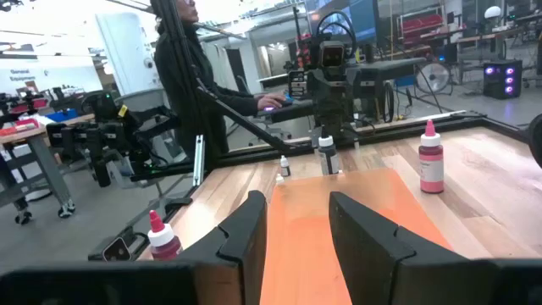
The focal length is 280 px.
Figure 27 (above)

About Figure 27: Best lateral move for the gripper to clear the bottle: left.
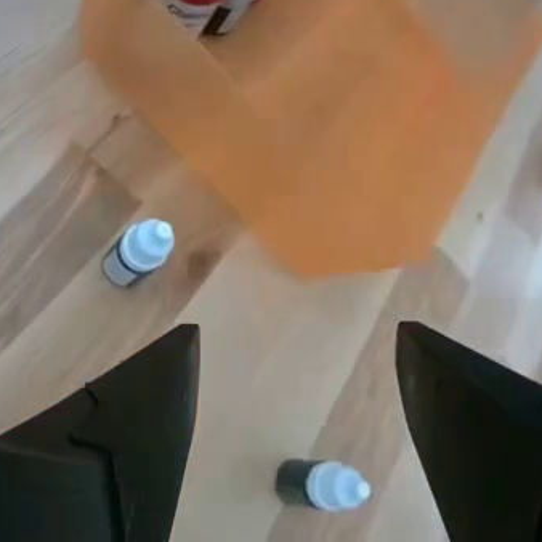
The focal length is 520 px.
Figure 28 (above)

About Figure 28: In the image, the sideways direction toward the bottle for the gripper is left.
